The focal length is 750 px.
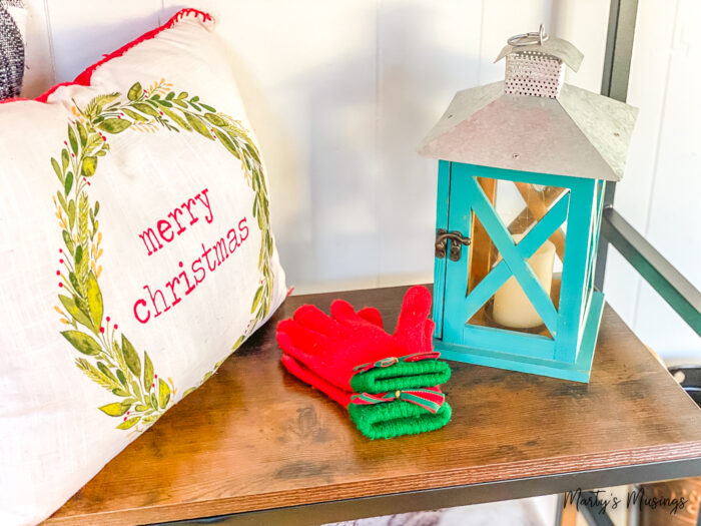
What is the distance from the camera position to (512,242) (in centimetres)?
85

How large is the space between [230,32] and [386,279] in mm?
449

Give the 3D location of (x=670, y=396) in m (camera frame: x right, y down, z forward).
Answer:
(0.37, 0.15, 0.87)

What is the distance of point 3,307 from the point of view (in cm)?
63

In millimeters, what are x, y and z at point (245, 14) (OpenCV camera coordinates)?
(-143, -339, 1024)

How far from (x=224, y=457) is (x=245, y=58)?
1.83ft

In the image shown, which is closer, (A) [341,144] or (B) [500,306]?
(B) [500,306]

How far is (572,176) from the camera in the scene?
0.80 metres

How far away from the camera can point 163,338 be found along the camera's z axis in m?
0.74

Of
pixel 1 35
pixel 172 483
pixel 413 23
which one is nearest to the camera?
pixel 172 483

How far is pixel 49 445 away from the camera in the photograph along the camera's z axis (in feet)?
2.20

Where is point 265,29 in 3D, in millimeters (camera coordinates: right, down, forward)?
(-117, -322, 1038)

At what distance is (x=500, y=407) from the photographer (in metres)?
0.85

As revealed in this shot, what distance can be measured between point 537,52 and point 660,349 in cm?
74

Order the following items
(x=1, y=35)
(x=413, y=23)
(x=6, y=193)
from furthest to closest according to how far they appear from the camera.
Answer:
1. (x=413, y=23)
2. (x=1, y=35)
3. (x=6, y=193)

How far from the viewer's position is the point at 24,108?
0.69 meters

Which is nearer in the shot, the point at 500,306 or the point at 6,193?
the point at 6,193

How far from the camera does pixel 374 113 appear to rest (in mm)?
1108

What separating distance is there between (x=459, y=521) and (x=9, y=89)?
1.06 m

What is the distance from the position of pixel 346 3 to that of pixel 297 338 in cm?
47

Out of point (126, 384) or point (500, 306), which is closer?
point (126, 384)

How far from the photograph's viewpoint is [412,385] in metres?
0.81

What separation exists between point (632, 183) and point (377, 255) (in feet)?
1.40
